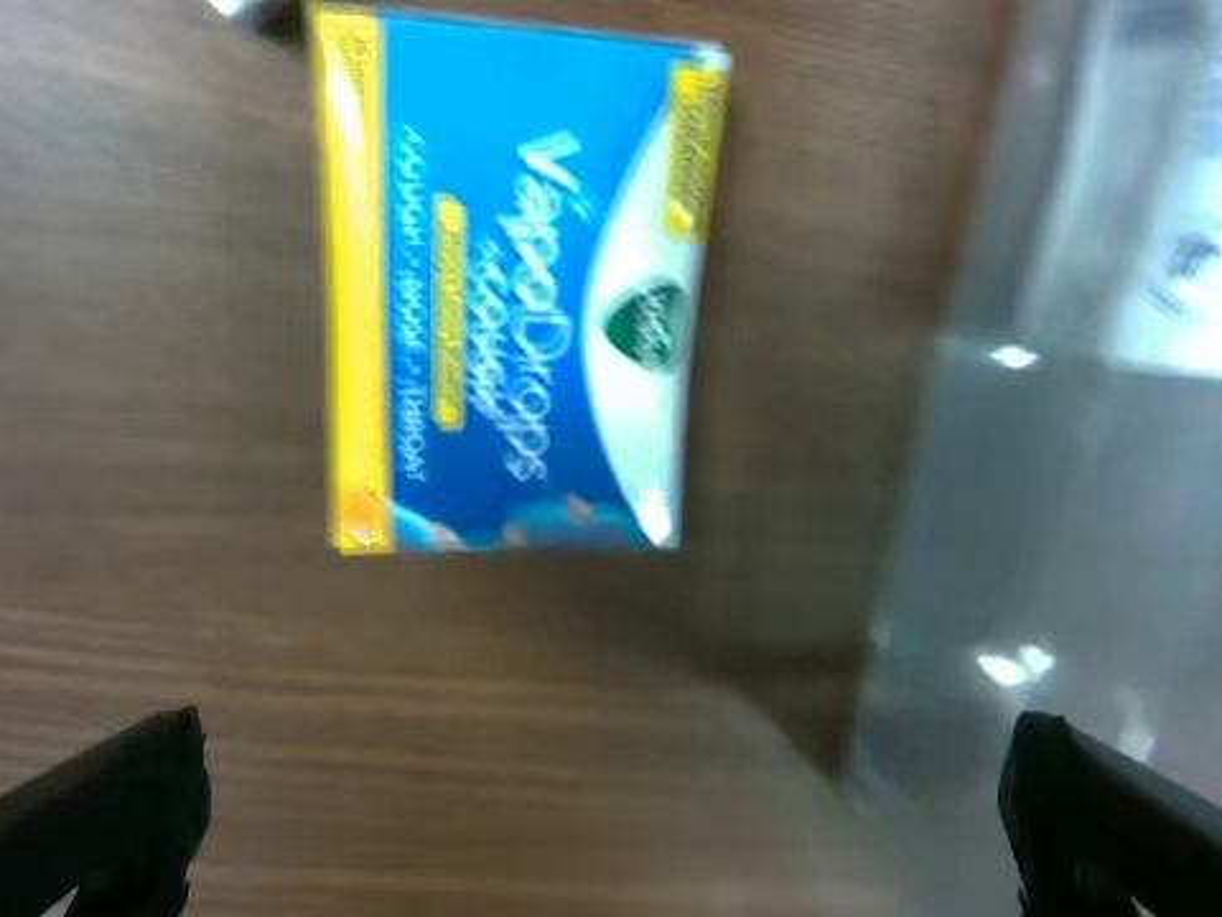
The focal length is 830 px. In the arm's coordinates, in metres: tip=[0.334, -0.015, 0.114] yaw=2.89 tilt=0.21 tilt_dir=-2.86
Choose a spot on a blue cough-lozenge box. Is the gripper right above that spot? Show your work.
Blue cough-lozenge box: at (520, 138)
Spot straight below the gripper: (525, 462)
Gap right in the picture ≈ 0.000 m
Gap up in the picture ≈ 0.067 m
Picture right, in the arm's axes = (cos(yaw), sin(yaw)) = (cos(2.89), sin(2.89)) = (-0.969, 0.249)
Picture up, in the arm's axes = (-sin(yaw), cos(yaw)) = (-0.249, -0.969)
Move = gap right * picture right + gap up * picture up = 0.000 * (-0.969, 0.249) + 0.067 * (-0.249, -0.969) = (-0.017, -0.065) m
New position = tip + move = (0.334, -0.015) + (-0.017, -0.065) = (0.317, -0.080) m
Length of the move = sqrt((-0.017)^2 + (-0.065)^2) = 0.067 m
Lined up (within 0.02 m)? 0.067 >= 0.02, so no
